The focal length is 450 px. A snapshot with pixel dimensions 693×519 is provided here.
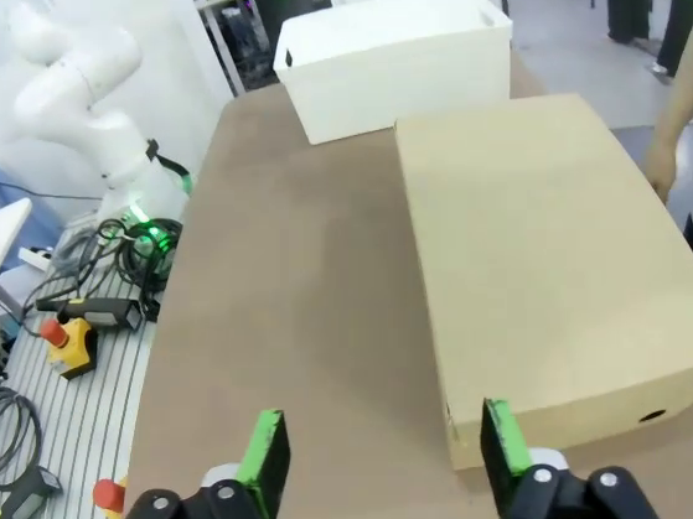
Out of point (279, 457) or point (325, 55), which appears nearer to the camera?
point (279, 457)

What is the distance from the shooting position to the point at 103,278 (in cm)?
78.1

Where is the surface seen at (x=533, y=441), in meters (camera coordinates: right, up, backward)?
(0.135, -0.130, -0.284)

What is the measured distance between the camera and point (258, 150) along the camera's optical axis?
0.736 metres

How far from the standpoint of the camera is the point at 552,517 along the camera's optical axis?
83 millimetres

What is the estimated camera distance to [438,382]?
1.281 feet

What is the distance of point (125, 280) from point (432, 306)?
646mm

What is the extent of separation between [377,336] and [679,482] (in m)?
0.321

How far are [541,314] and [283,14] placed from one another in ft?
9.707

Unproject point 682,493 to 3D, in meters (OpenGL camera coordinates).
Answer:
(0.279, -0.189, -0.257)

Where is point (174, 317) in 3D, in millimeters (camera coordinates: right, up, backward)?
(-214, -71, -526)

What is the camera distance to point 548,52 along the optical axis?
101.50 inches

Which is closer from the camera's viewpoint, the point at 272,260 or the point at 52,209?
the point at 272,260

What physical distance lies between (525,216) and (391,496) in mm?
252

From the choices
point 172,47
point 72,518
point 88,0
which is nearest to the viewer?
point 72,518

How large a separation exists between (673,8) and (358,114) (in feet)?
7.769

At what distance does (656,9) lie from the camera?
279.6cm

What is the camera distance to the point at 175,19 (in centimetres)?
149.9

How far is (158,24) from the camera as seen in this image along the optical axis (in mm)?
1479

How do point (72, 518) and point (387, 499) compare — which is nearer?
point (387, 499)

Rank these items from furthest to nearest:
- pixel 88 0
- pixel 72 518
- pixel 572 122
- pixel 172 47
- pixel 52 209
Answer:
pixel 52 209 > pixel 172 47 > pixel 88 0 > pixel 72 518 > pixel 572 122

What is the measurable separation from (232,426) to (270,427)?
32.8cm

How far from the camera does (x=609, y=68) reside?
2.318m
